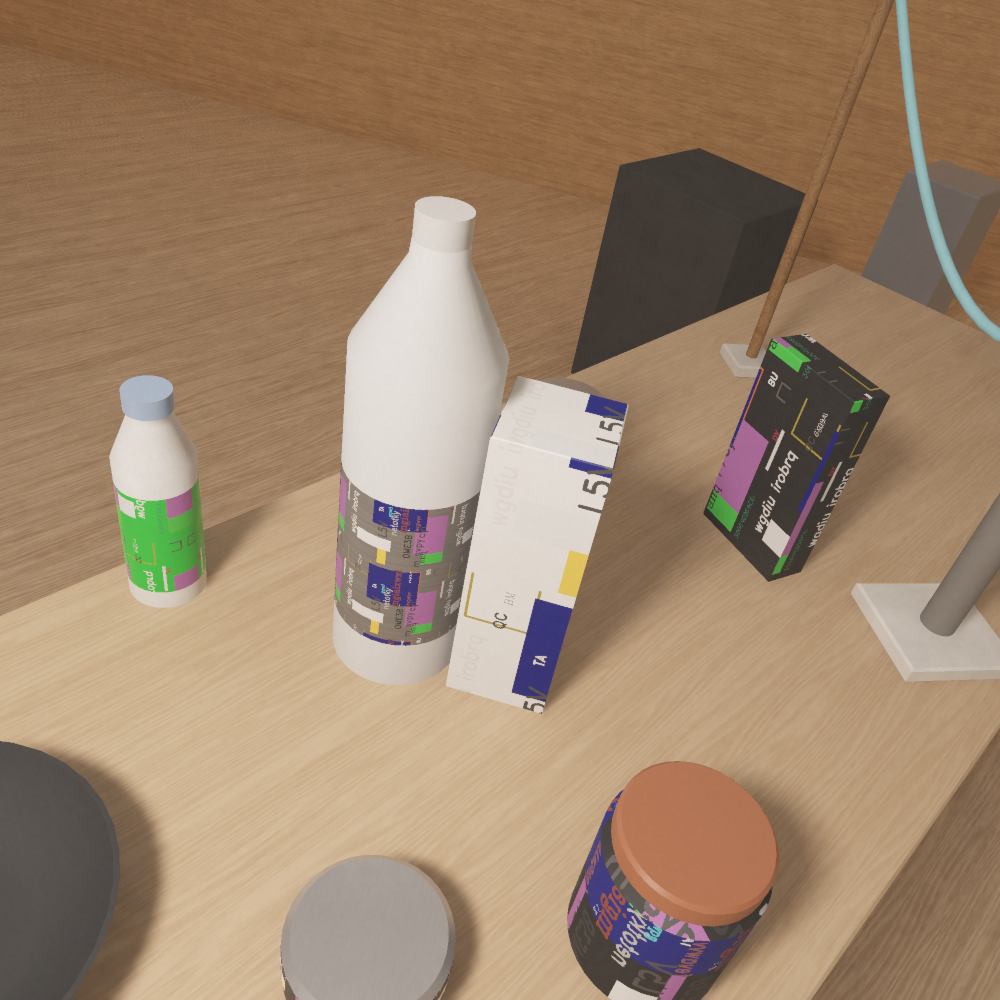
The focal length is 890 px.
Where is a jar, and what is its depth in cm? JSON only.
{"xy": [671, 884], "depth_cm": 39.9}
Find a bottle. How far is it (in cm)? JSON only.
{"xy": [415, 452], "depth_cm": 47.4}
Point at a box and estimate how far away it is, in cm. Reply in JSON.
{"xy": [532, 538], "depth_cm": 50.6}
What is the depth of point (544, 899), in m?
0.498
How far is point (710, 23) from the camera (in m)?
2.915
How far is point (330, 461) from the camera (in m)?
1.917
